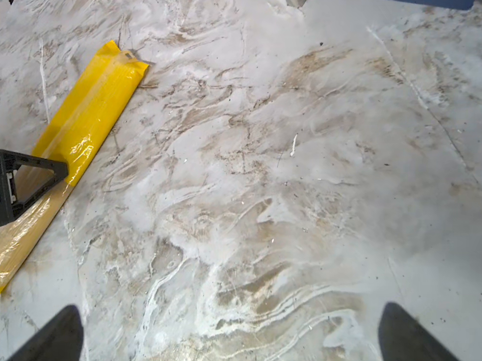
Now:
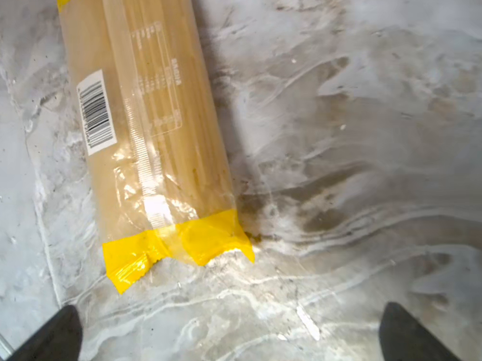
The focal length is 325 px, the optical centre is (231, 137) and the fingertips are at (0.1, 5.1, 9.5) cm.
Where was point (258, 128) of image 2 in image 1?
[225, 246]
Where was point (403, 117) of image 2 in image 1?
[303, 231]
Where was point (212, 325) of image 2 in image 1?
out of view
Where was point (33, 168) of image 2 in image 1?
[81, 290]
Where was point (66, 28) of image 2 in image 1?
[110, 192]
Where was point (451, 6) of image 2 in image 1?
[319, 167]
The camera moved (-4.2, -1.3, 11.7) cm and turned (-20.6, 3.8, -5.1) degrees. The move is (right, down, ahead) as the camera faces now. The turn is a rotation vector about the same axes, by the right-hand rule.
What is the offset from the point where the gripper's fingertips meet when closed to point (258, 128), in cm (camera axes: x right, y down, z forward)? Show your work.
Same point in image 1: (225, 246)
Lens distortion: small
Corrected for the turn = (225, 246) rotated by (20.6, -3.8, 5.1) degrees = (200, 124)
Parallax in x = 200 - 258 = -58 px
Pixels from centre = 200 - 231 = -31 px
Depth = (focal length * move right - pixels from centre * move ahead) / parallax = (325 * (-4.2) - (-31) * 11.7) / (-58) = (-1365 - (-362.7)) / (-58) = -1002.3 / (-58) = 17.3 cm
Right of the camera = (x - centre x) * depth / focal length = (258 - 231) * 17.3 / 325 = 1.4 cm
Down from the camera = (y - centre y) * depth / focal length = (128 - 137) * 17.3 / 325 = -0.5 cm
From the fingertips = (right, down, depth) - fingertips = (1.4, -0.5, 17.3) - (0.1, 5.1, 9.5) = (1.3, -5.6, 7.8) cm
Would the fingertips close on that exact spot? no
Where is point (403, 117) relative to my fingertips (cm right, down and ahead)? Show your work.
Same point in image 1: (303, 231)
Lens distortion: small
Corrected for the turn = (303, 231) rotated by (20.6, -3.8, 5.1) degrees = (275, 116)
Parallax in x = 275 - 403 = -128 px
Pixels from centre = 275 - 231 = 44 px
Depth = (focal length * move right - pixels from centre * move ahead) / parallax = (325 * (-4.2) - 44 * 11.7) / (-128) = (-1365 - 514.8) / (-128) = -1879.8 / (-128) = 14.7 cm
Right of the camera = (x - centre x) * depth / focal length = (403 - 231) * 14.7 / 325 = 7.8 cm
Down from the camera = (y - centre y) * depth / focal length = (117 - 137) * 14.7 / 325 = -0.9 cm
From the fingertips = (right, down, depth) - fingertips = (7.8, -0.9, 14.7) - (0.1, 5.1, 9.5) = (7.7, -6.0, 5.2) cm
Would the fingertips close on that exact spot? no
